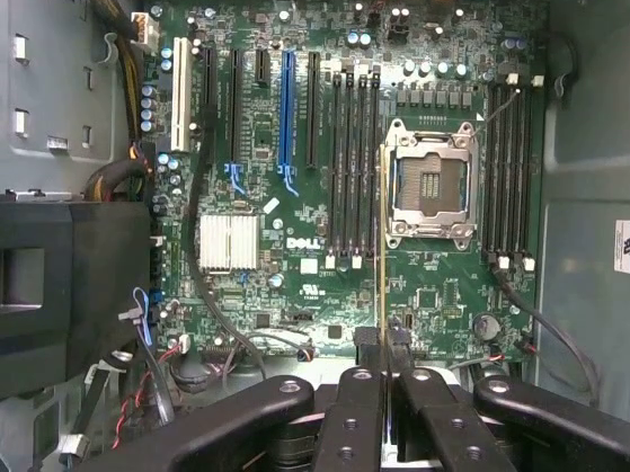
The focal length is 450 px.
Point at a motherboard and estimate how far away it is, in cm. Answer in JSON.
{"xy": [409, 161], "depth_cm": 35.4}
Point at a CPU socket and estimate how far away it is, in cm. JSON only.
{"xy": [432, 172], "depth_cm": 35.5}
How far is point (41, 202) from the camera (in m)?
0.225
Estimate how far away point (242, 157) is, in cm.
35.3
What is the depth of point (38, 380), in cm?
23.0
